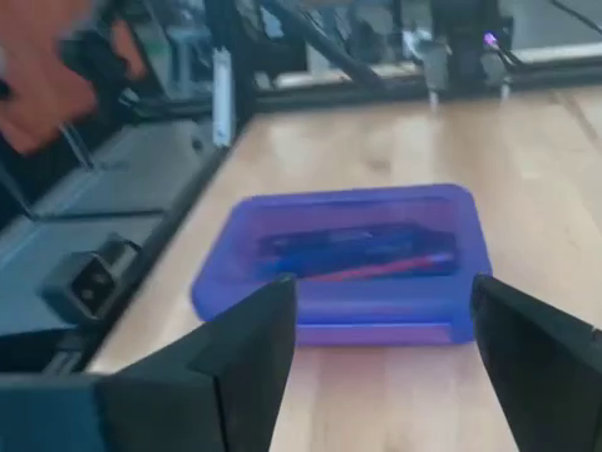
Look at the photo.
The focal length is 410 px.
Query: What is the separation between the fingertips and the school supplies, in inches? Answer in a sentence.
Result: The school supplies are located 9.7 in from the end effector's fingertips.
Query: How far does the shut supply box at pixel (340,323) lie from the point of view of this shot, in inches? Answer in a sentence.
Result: From where the picture was taken, the shut supply box is about 10.2 in away.
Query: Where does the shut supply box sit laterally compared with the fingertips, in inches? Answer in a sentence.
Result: I need to move sideways to line up with the shut supply box, and the move is 0.7 in to the left.
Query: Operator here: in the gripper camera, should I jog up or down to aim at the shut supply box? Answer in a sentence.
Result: Aiming the end effector at the shut supply box requires, in the camera image, a move down.
